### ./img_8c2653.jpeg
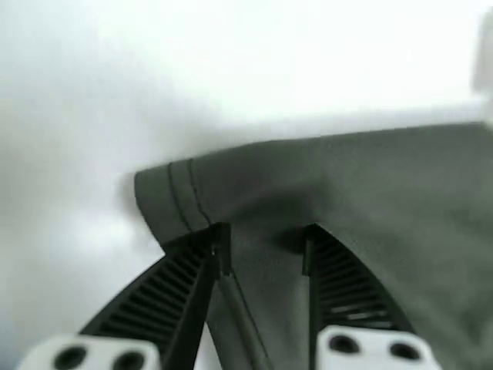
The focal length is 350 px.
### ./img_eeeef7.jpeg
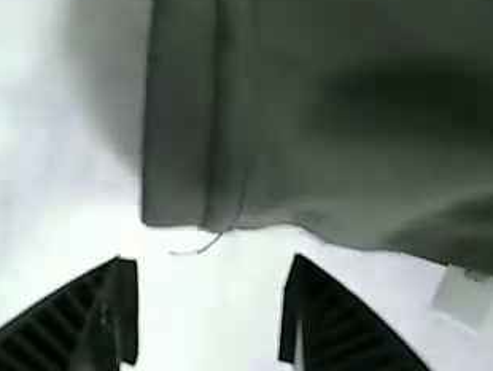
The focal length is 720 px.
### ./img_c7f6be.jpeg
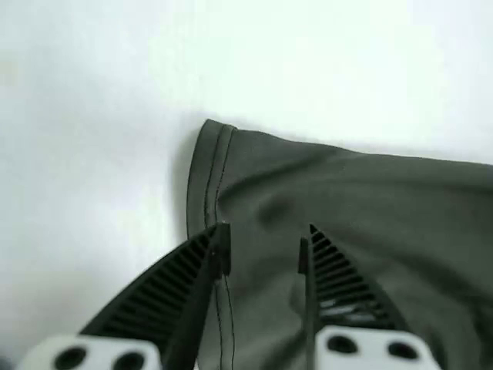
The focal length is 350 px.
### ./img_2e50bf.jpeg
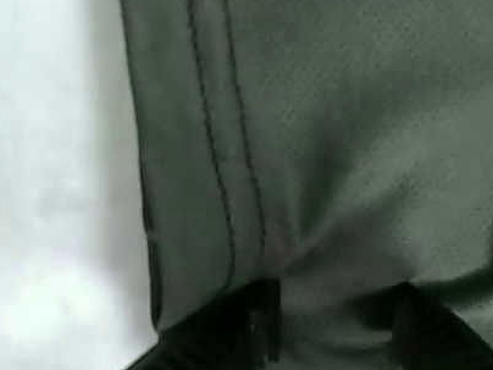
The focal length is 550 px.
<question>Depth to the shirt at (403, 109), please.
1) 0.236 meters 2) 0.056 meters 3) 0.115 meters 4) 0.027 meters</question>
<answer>3) 0.115 meters</answer>
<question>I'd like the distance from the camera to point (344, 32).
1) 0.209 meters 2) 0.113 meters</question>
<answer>2) 0.113 meters</answer>
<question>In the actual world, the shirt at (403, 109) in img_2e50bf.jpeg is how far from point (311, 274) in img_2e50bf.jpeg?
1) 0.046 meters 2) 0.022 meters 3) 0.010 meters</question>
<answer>1) 0.046 meters</answer>
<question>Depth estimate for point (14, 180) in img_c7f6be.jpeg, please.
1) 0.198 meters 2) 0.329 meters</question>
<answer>1) 0.198 meters</answer>
